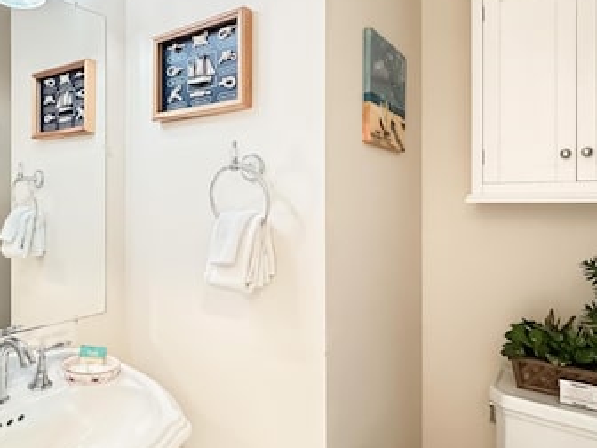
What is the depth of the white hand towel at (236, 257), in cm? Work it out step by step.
Edge pixels: (242, 211), (242, 292)
Actual size ~ 19.4 cm
Apparent size = 292 - 211 = 81 px
Focal length ~ 450 px
Distance = focal length * actual size / apparent size = 450 * 19.4 / 81 = 107.8 cm
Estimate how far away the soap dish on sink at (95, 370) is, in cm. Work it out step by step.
Edge pixels: (62, 370), (121, 369)
Actual size ~ 15.3 cm
Apparent size = sqrt((121 - 62)**2 + (370 - 369)**2) = 59 px
Distance = focal length * actual size / apparent size = 450 * 15.3 / 59 = 116.7 cm
